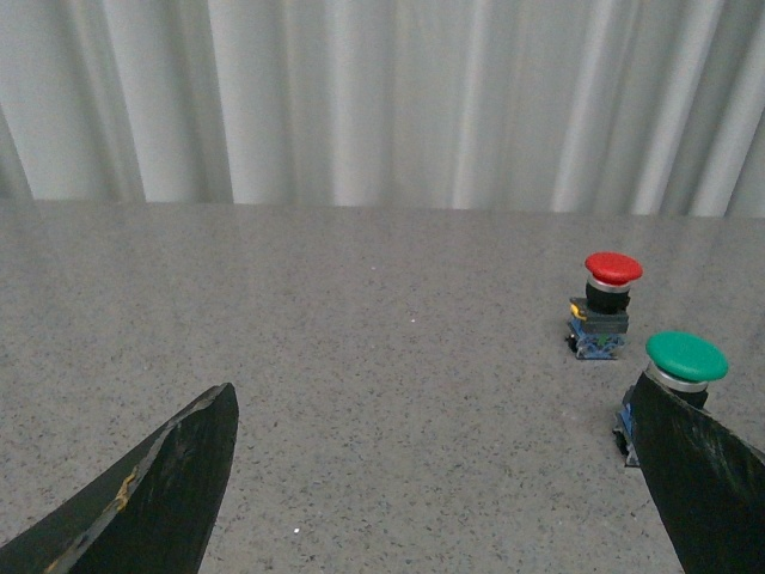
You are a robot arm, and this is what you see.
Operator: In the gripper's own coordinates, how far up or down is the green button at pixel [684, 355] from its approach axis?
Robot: down 3.1 inches
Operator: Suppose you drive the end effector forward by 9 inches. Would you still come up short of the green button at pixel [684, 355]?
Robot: no
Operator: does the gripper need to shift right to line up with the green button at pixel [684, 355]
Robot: yes
